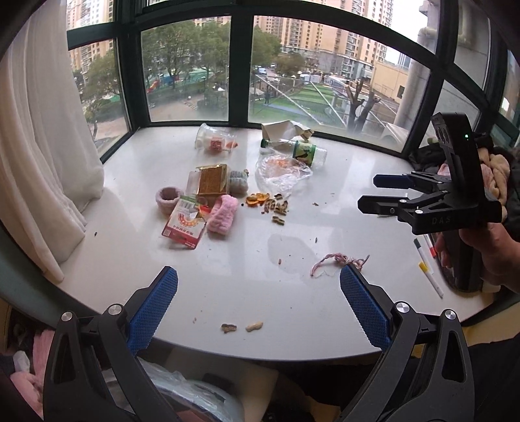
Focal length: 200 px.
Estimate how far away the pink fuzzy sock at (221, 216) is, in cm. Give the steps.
Physical span ≈ 9.0 cm
Opposite edges: (215, 232), (229, 195)
Apparent span = √((229 - 215)² + (232 - 195)²) = 40 px
Distance = focal length × physical span / apparent span = 200 × 9.0 / 40 = 45.0 cm
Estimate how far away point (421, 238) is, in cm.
45.7
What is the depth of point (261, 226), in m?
0.460
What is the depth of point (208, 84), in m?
0.686
